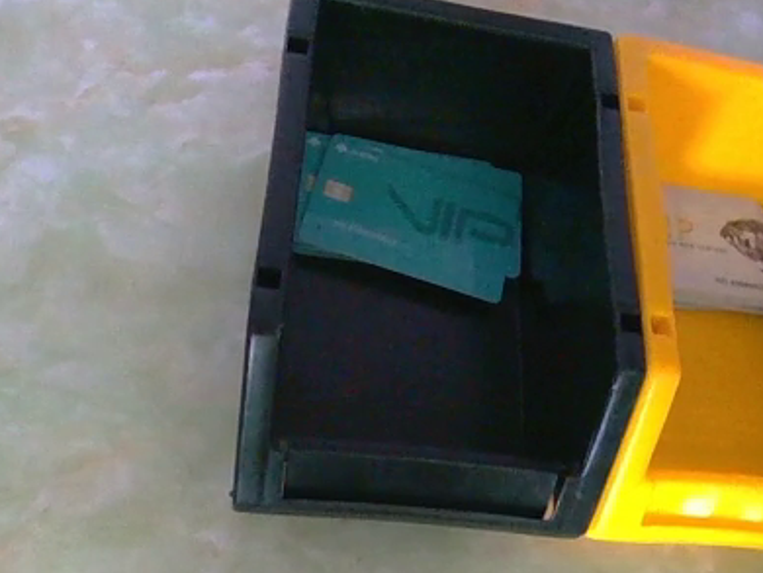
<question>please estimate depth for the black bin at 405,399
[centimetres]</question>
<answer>The black bin at 405,399 sits about 29.6 centimetres away.</answer>
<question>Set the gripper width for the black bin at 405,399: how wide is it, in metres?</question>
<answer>That'd be about 0.118 metres.</answer>
